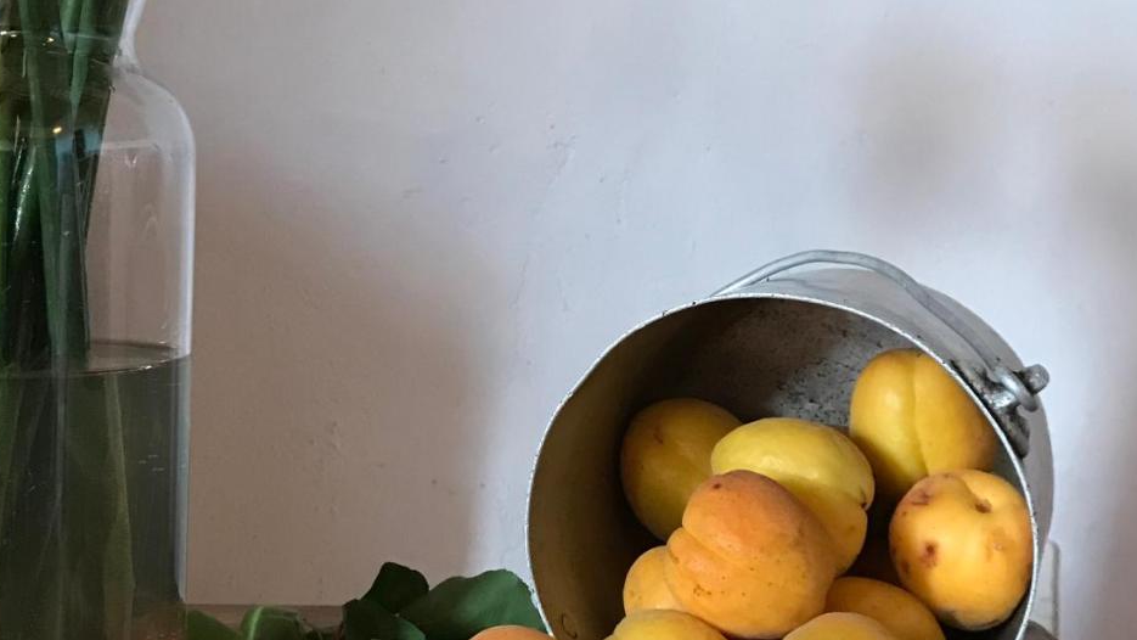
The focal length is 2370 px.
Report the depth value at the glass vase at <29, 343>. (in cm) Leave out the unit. 62
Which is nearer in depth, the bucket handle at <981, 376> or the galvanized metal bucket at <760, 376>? bucket handle
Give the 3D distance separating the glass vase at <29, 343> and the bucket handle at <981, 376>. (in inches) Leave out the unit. 10
